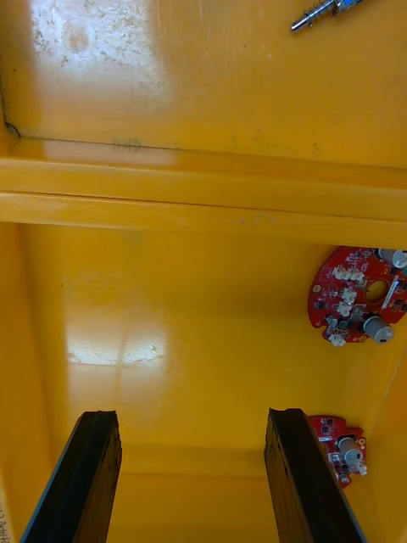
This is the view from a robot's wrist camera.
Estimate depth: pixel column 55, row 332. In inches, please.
roughly 10.4 inches
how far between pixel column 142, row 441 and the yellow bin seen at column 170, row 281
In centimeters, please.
roughly 17.0 centimeters
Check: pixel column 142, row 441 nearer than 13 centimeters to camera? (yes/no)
no
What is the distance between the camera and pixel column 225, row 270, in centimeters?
roughly 24.4 centimeters
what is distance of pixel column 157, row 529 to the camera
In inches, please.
roughly 11.7 inches
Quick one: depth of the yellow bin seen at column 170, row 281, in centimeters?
roughly 24.7 centimeters
